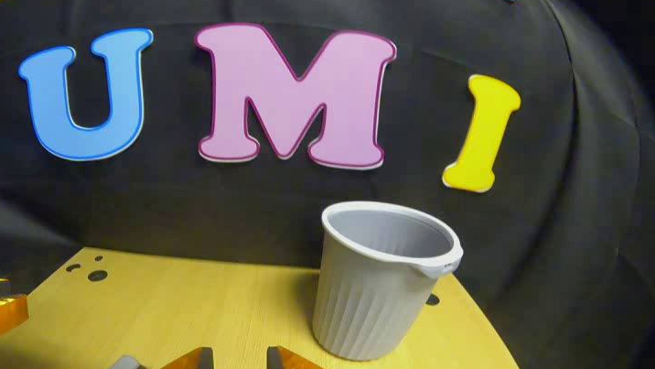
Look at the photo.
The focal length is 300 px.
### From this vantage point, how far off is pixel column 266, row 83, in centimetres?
47

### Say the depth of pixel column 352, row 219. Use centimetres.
50

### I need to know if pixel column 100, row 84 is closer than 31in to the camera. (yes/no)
Yes.

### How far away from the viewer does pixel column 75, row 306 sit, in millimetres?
368

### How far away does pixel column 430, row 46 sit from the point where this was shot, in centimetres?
48

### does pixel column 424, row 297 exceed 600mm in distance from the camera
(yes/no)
No.

